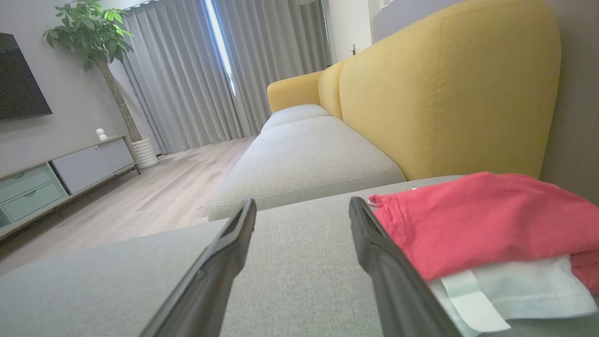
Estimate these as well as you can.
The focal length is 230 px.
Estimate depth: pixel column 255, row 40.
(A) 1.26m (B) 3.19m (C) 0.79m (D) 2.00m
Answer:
B
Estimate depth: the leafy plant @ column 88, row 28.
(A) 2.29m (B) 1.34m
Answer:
A
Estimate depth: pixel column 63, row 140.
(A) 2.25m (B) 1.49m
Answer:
A
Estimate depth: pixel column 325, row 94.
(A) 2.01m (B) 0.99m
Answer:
A
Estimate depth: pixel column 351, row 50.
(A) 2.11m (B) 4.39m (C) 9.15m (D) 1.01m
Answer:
A
